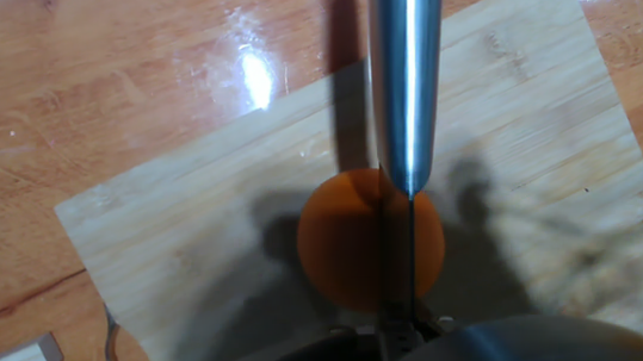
distance camera point (81, 337)
A) 33 centimeters
B) 15 centimeters
A

How far away does point (220, 157) sit from the point where this was shot?
A) 68 centimeters
B) 31 centimeters
C) 15 centimeters
B

What is the distance between the camera and point (515, 14)?
A) 33 centimeters
B) 16 centimeters
A

please estimate depth for point (439, 286)
A) 33 centimeters
B) 69 centimeters
A

Find the distance between point (626, 160) and the camera.
A) 34 centimeters
B) 118 centimeters
C) 18 centimeters
D) 63 centimeters
A

